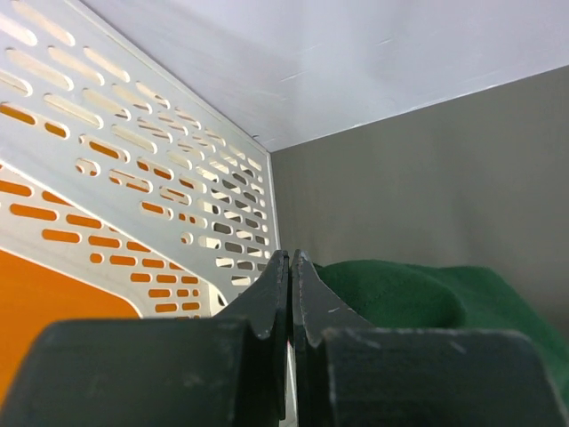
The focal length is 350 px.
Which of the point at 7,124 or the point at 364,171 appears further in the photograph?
the point at 364,171

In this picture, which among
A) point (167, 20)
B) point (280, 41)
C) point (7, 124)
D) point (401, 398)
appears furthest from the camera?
point (280, 41)

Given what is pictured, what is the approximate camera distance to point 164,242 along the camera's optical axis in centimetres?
19.4

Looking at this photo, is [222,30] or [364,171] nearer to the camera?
[222,30]

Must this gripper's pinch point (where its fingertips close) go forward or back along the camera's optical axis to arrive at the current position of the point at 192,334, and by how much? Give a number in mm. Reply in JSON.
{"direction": "back", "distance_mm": 116}

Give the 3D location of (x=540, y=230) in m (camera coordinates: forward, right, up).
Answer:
(0.254, 0.187, -0.012)

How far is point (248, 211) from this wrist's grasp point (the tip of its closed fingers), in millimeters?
154

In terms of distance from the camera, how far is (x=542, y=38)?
0.773ft

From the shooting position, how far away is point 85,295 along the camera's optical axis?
255 millimetres

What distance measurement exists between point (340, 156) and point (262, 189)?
3.19 inches

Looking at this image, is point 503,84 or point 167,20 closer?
point 167,20

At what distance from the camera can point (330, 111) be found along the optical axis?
300mm

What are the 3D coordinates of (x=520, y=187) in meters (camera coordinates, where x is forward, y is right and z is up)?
(0.265, 0.178, 0.021)

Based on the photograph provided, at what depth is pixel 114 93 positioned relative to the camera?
18.4 cm

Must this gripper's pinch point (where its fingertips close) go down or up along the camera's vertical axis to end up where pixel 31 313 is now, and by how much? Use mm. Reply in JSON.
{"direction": "down", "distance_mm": 46}

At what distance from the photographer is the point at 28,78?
0.474 feet

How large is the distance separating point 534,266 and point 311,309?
9.57 inches

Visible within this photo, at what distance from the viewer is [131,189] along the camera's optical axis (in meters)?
0.18

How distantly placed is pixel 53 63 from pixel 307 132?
0.710ft

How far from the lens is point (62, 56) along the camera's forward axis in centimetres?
16.0

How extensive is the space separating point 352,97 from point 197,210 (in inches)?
6.10

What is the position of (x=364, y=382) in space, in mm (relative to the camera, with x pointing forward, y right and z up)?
(30, 7, -15)

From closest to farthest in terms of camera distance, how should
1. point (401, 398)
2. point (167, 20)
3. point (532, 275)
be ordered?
point (401, 398)
point (167, 20)
point (532, 275)

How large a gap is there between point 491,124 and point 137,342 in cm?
31.9

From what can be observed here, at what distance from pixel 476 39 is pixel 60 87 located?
0.810ft

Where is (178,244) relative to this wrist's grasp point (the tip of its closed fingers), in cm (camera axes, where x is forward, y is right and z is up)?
(5.5, -6.6, 0.1)

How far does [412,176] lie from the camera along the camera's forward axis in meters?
0.30
